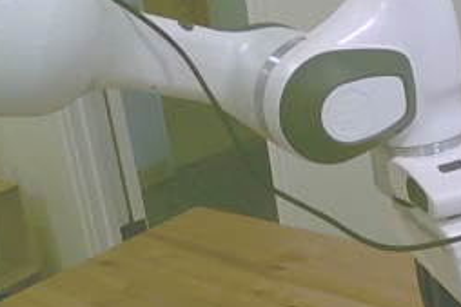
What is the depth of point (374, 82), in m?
0.517
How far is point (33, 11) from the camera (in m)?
0.411
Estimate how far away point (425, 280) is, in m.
0.661
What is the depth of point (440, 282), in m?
0.632
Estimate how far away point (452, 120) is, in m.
0.574
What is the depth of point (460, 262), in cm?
54.2
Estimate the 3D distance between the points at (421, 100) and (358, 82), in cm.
7.1
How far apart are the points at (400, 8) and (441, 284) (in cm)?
25.3
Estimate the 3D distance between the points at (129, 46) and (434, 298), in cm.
34.7
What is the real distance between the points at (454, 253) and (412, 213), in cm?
9.6
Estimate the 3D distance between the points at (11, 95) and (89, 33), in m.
0.060
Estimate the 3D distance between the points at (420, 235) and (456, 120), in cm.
11.2
